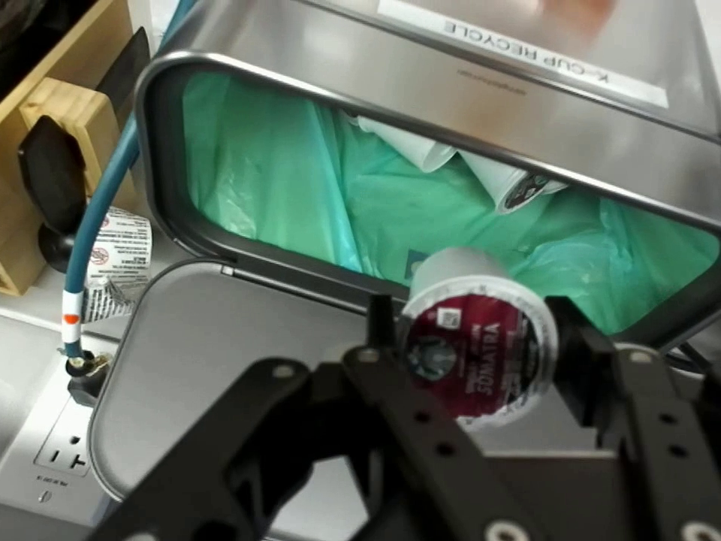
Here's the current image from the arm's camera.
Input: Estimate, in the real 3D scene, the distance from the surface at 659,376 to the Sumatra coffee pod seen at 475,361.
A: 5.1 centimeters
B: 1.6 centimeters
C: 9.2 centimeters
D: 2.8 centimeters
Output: A: 5.1 centimeters
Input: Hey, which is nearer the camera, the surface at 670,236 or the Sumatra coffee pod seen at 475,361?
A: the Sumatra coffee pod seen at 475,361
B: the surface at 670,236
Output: A: the Sumatra coffee pod seen at 475,361
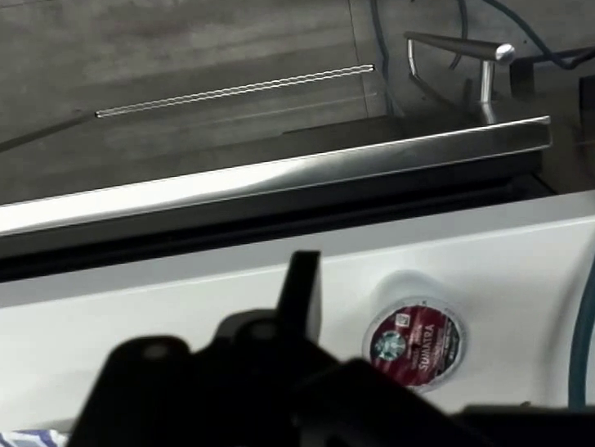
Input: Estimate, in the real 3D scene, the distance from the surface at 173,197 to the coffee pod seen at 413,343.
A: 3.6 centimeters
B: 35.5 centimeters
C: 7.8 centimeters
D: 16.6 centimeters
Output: D: 16.6 centimeters
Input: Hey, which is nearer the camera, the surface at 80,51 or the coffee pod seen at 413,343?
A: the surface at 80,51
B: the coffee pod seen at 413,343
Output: B: the coffee pod seen at 413,343
